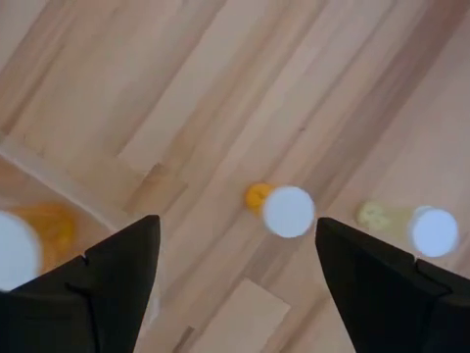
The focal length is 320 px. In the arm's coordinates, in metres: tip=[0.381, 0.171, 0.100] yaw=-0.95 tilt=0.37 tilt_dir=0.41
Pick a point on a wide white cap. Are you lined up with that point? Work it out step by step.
Wide white cap: at (433, 226)
Spot straight below the gripper: (217, 210)
Error right in the picture ≈ 0.111 m
Error up in the picture ≈ -0.005 m
Picture right, in the arm's axes = (cos(yaw), sin(yaw)) = (cos(-0.95), sin(-0.95)) = (0.582, -0.813)
Picture up, in the arm's axes = (-sin(yaw), cos(yaw)) = (0.813, 0.582)
Move = error right × picture right + error up × picture up = 0.111 × (0.582, -0.813) + (-0.005) × (0.813, 0.582) = (0.061, -0.093) m
Target = tip + move = (0.381, 0.171) + (0.061, -0.093) = (0.442, 0.078) m
Distance to move = √(0.061² + (-0.093)²) = 0.111 m
Lined up (within 0.02 m)? 0.111 ≥ 0.02, so no
